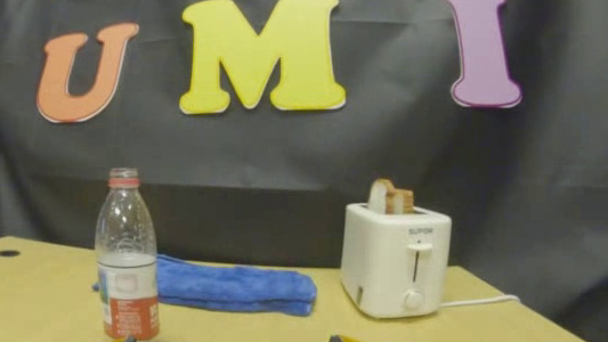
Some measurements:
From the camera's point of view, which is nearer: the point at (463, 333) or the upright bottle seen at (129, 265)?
upright bottle seen at (129, 265)

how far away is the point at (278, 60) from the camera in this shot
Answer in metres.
0.782

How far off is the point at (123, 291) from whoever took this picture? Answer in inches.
11.6

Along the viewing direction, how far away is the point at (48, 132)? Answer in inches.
33.0

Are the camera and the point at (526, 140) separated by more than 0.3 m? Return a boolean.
true

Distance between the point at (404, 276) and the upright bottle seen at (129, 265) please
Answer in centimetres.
35.5

